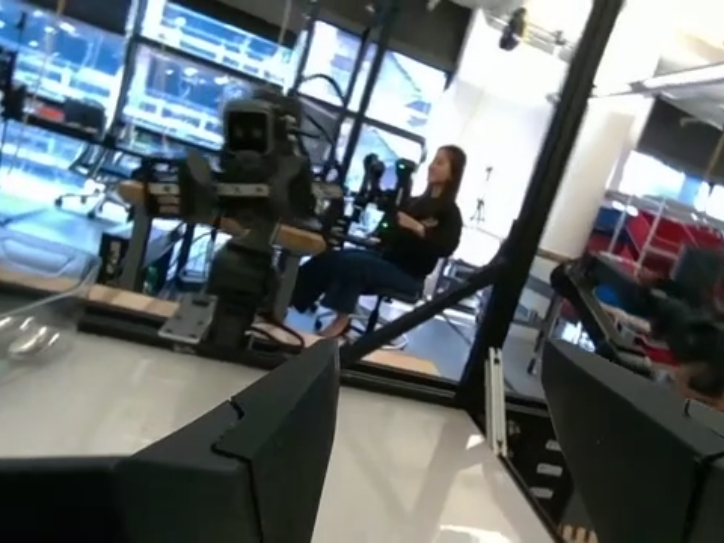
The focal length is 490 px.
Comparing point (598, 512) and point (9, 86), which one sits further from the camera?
point (9, 86)

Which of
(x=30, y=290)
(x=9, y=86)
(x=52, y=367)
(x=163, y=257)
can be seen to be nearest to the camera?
(x=52, y=367)

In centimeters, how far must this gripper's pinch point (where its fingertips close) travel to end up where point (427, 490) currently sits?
44.8

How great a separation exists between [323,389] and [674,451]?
5.6cm

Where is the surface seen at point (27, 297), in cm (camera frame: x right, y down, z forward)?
(-42.6, 3.4, 65.2)

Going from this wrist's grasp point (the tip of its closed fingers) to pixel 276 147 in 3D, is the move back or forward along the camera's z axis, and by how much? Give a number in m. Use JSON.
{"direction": "forward", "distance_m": 0.370}

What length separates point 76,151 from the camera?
350.6 centimetres

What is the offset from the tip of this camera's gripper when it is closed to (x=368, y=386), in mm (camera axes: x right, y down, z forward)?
(-7, 145, 588)

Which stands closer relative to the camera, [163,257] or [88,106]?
[163,257]

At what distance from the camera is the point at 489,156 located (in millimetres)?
4645

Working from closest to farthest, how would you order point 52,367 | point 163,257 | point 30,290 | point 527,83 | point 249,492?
point 249,492, point 52,367, point 30,290, point 163,257, point 527,83

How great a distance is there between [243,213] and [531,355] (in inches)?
147.17

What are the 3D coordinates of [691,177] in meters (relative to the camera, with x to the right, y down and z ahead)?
(3.085, -0.884, 4.331)

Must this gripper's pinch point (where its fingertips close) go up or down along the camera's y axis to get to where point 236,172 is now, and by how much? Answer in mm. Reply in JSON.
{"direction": "up", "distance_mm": 112}

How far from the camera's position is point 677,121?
4.280 meters

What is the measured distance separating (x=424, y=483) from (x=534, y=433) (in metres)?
0.321

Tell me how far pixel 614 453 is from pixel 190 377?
0.578 meters

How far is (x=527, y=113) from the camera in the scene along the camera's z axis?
4580mm

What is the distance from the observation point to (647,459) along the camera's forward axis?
0.216 feet

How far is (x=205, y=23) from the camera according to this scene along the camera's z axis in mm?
3977

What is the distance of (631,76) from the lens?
3.672 metres

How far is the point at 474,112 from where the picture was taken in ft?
15.038

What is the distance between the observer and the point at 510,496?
535mm

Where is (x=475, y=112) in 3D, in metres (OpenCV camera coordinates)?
(1.087, -1.513, 4.582)

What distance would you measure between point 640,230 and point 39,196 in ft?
14.846

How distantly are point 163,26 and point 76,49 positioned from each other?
2.251ft

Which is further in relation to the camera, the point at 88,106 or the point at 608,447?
the point at 88,106
